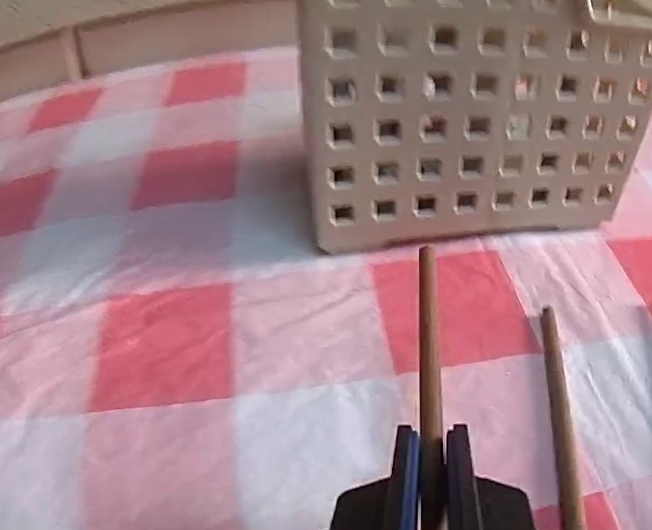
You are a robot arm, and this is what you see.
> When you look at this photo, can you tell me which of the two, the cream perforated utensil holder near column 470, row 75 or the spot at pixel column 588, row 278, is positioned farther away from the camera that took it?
The spot at pixel column 588, row 278, by depth.
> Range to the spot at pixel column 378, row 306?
Around 20.9 cm.
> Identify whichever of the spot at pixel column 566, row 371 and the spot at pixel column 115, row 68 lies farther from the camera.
It's the spot at pixel column 115, row 68.
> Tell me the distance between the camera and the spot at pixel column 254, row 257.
23.3 cm or so.
